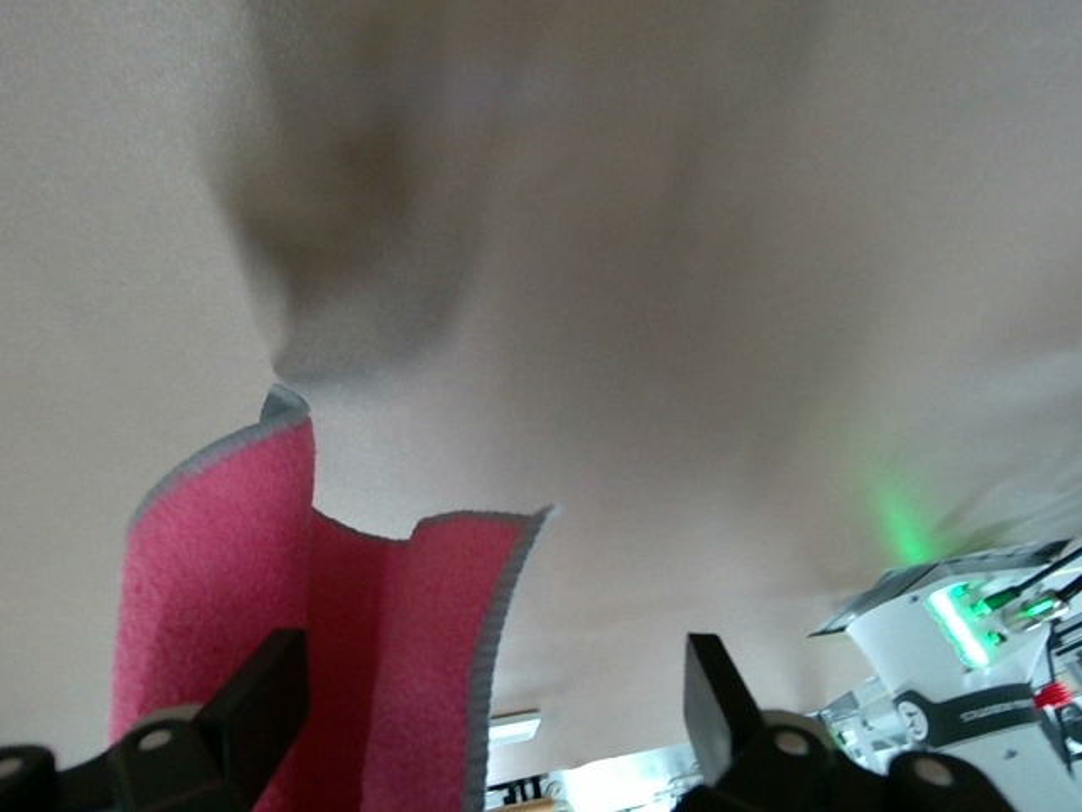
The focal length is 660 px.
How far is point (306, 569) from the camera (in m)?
0.189
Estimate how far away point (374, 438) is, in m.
0.312
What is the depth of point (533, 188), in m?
0.222
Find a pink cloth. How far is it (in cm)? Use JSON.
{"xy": [234, 559], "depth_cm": 16.9}
